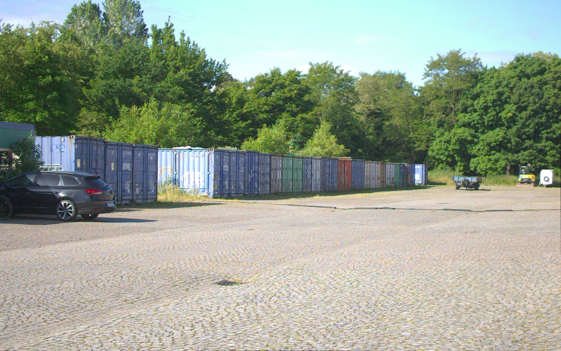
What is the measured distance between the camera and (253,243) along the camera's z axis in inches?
862

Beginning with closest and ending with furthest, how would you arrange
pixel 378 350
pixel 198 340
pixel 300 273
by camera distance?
pixel 378 350, pixel 198 340, pixel 300 273

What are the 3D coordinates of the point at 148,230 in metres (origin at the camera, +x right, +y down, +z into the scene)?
(-3.50, 1.55, 26.87)

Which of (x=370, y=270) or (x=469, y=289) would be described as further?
(x=370, y=270)

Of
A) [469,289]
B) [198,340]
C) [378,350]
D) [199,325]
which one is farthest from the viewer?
[469,289]

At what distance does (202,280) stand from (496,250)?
25.0 ft

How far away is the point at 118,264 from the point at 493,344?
360 inches

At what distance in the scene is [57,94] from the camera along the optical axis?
74.6 metres

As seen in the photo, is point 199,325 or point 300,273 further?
point 300,273

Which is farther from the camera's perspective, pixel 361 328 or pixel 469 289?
pixel 469 289

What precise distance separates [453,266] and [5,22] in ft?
207

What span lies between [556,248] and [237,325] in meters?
12.4

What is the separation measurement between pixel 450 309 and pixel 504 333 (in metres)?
1.73

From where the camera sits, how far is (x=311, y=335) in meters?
9.49

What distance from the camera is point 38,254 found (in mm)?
19160

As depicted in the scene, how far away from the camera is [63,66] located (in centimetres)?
7703

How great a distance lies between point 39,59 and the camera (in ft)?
241

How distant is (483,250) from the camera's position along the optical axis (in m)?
20.3

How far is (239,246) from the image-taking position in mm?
21000

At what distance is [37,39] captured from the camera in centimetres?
7671

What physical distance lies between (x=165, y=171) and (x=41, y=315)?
33576 millimetres

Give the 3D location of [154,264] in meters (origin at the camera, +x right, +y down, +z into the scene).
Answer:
(-2.06, 1.53, 16.59)

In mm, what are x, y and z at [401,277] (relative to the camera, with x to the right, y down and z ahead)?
(1851, 1575, 15018)
